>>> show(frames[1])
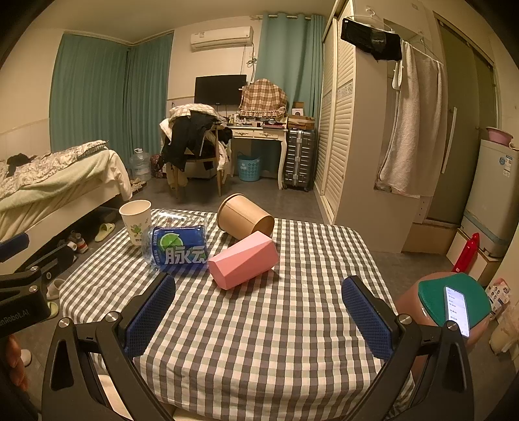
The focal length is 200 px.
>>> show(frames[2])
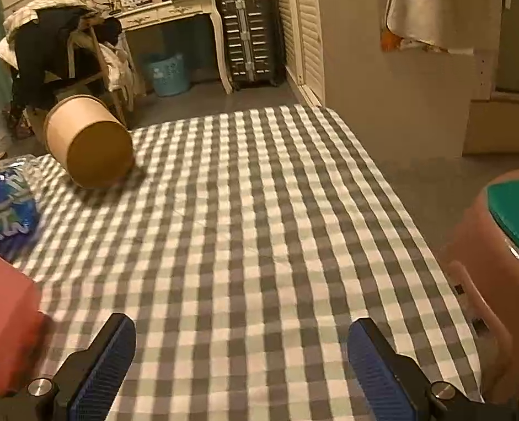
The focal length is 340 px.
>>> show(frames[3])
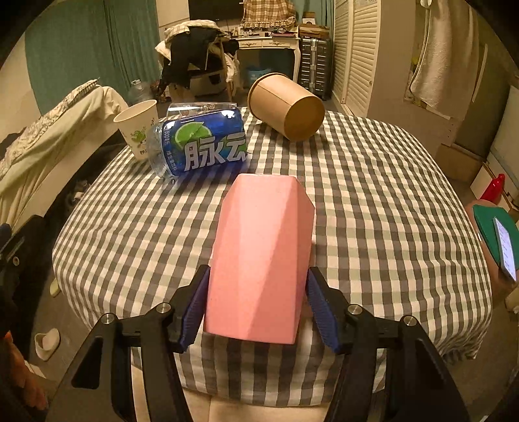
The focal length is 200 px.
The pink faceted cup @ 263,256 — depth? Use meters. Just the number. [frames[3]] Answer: 0.10
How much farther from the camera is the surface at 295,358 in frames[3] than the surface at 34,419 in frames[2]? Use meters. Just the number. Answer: 0.05
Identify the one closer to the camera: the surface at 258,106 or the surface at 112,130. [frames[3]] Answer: surface at 258,106
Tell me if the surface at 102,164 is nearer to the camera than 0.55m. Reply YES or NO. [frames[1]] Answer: NO
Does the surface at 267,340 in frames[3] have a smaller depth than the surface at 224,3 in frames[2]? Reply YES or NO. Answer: YES
